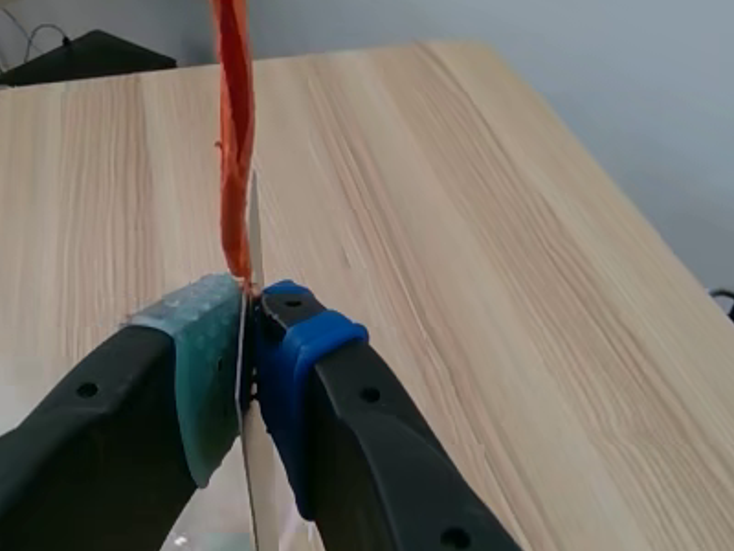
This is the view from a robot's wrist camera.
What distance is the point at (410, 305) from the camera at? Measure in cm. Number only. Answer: 53.6
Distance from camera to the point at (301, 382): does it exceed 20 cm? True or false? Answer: false
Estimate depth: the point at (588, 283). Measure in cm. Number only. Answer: 56.0
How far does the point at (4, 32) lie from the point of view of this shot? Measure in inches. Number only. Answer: 62.7
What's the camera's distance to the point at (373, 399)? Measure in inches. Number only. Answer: 3.6
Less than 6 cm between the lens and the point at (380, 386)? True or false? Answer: false
